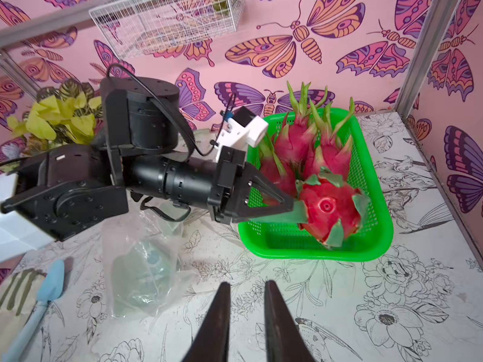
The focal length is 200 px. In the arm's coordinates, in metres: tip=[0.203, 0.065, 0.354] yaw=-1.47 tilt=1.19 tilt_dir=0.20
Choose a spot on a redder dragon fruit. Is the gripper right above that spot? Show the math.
Redder dragon fruit: pixel (328, 207)
Where the gripper would land: (298, 346)
Offset right in the picture ≈ 0.072 m
Offset up in the picture ≈ 0.123 m
Picture right, in the arm's axes = (cos(yaw), sin(yaw)) = (cos(-1.47), sin(-1.47)) = (0.101, -0.995)
Picture up, in the arm's axes = (-sin(yaw), cos(yaw)) = (0.995, 0.101)
Move = offset right * picture right + offset up * picture up = 0.072 * (0.101, -0.995) + 0.123 * (0.995, 0.101) = (0.130, -0.059) m
Target = tip + move = (0.203, 0.065) + (0.130, -0.059) = (0.333, 0.006) m
Distance to move = sqrt(0.130^2 + (-0.059)^2) = 0.143 m
Lined up (within 0.02 m)? 0.143 >= 0.02, so no
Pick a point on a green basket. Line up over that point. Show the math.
Green basket: pixel (381, 219)
Where the gripper would land: (298, 346)
Offset right in the picture ≈ 0.172 m
Offset up in the picture ≈ 0.156 m
Picture right, in the arm's axes = (cos(yaw), sin(yaw)) = (cos(-1.47), sin(-1.47)) = (0.101, -0.995)
Picture up, in the arm's axes = (-sin(yaw), cos(yaw)) = (0.995, 0.101)
Move = offset right * picture right + offset up * picture up = 0.172 * (0.101, -0.995) + 0.156 * (0.995, 0.101) = (0.173, -0.155) m
Target = tip + move = (0.203, 0.065) + (0.173, -0.155) = (0.376, -0.090) m
Distance to move = sqrt(0.173^2 + (-0.155)^2) = 0.232 m
Already lined up (within 0.02 m)? 0.232 >= 0.02, so no
